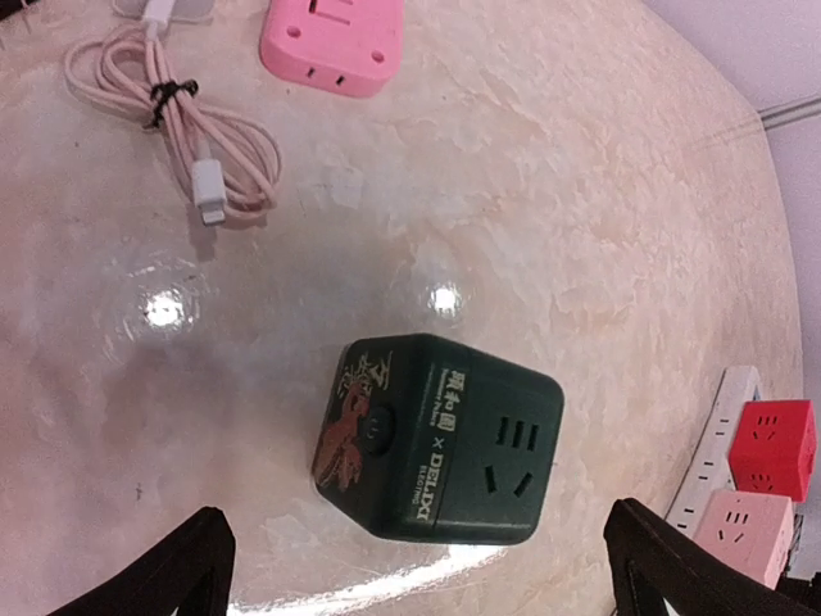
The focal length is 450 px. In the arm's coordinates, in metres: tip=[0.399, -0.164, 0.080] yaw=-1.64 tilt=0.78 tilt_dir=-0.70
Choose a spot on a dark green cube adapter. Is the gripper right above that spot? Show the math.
Dark green cube adapter: pixel (443, 443)
Going straight down, the gripper lands at: (394, 520)
Error right in the image ≈ 0.013 m
Error up in the image ≈ 0.019 m
Image right, in the arm's axes = (cos(yaw), sin(yaw)) = (cos(-1.64), sin(-1.64)) = (-0.069, -0.998)
Image up, in the arm's axes = (-sin(yaw), cos(yaw)) = (0.998, -0.069)
Move = error right × image right + error up × image up = 0.013 × (-0.069, -0.998) + 0.019 × (0.998, -0.069) = (0.018, -0.014) m
Goal = tip + move = (0.399, -0.164) + (0.018, -0.014) = (0.417, -0.178) m
Distance to move = √(0.018² + (-0.014)²) = 0.023 m
Lined up (within 0.02 m)? 0.023 ≥ 0.02, so no
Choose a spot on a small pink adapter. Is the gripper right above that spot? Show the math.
Small pink adapter: pixel (331, 44)
Going straight down, the gripper lands at: (394, 520)
Error right in the image ≈ -0.007 m
Error up in the image ≈ 0.162 m
Image right, in the arm's axes = (cos(yaw), sin(yaw)) = (cos(-1.64), sin(-1.64)) = (-0.069, -0.998)
Image up, in the arm's axes = (-sin(yaw), cos(yaw)) = (0.998, -0.069)
Move = error right × image right + error up × image up = -0.007 × (-0.069, -0.998) + 0.162 × (0.998, -0.069) = (0.162, -0.004) m
Goal = tip + move = (0.399, -0.164) + (0.162, -0.004) = (0.561, -0.168) m
Distance to move = √(0.162² + (-0.004)²) = 0.162 m
Lined up (within 0.02 m)? 0.162 ≥ 0.02, so no
